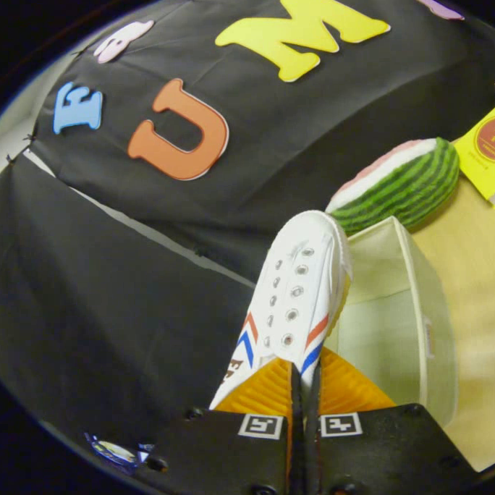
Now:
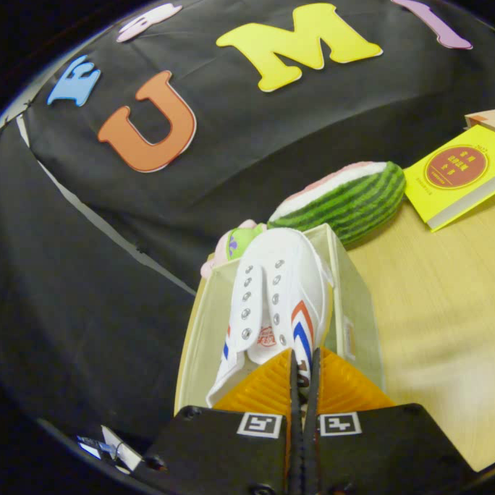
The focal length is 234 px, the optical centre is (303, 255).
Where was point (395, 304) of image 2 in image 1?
[466, 288]
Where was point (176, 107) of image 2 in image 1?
[201, 112]
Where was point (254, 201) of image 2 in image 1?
[305, 194]
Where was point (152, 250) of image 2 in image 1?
[211, 252]
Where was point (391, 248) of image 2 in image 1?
[456, 228]
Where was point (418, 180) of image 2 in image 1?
[471, 154]
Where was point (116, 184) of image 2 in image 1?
[159, 196]
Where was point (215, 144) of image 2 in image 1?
[253, 141]
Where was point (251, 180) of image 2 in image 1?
[300, 172]
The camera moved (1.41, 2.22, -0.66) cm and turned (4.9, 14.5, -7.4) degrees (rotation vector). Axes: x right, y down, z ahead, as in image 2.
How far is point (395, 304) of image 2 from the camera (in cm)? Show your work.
Same point in image 1: (466, 288)
Lens distortion: too large to triangulate
Depth by eye ≈ 32.9 cm
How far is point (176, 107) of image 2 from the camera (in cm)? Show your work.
Same point in image 1: (201, 112)
Lens distortion: too large to triangulate
Depth by eye ≈ 44.1 cm
